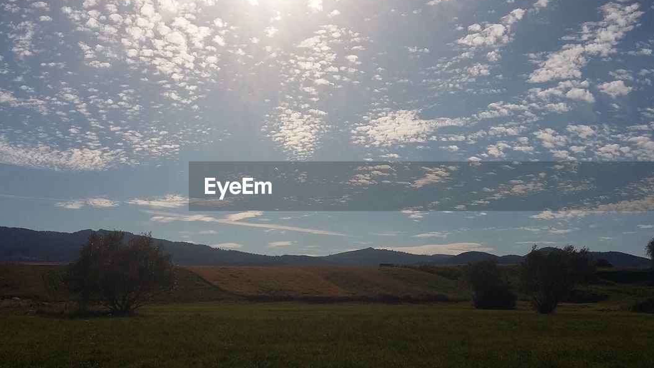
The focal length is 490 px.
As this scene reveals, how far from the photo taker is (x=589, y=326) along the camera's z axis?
3958 cm

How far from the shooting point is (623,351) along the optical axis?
2565cm

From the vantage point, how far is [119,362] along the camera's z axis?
20.4m

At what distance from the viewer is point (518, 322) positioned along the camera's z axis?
4224 cm

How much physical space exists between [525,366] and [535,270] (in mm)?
49822

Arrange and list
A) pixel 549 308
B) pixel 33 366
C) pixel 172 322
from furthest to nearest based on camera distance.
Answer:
1. pixel 549 308
2. pixel 172 322
3. pixel 33 366

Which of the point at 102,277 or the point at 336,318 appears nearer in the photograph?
the point at 336,318

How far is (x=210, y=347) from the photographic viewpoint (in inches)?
976

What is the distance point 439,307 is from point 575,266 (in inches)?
842

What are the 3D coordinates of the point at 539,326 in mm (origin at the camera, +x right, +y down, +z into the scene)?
(16698, 11226, 39072)

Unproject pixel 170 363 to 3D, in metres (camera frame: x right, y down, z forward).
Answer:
(-6.60, 7.57, 20.26)

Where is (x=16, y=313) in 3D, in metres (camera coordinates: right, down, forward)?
(-31.36, 13.07, 48.03)

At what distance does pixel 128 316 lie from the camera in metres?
48.5

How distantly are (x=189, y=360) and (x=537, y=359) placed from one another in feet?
51.7

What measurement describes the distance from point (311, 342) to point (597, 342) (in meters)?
16.9

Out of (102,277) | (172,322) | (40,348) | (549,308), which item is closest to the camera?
(40,348)

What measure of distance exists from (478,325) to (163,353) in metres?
25.4

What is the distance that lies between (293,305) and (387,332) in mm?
46838

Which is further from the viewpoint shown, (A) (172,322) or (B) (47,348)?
(A) (172,322)

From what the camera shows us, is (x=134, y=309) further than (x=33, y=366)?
Yes

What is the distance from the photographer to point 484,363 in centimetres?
2153

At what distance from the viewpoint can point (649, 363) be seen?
22.3 m

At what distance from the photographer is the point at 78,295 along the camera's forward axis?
56555mm
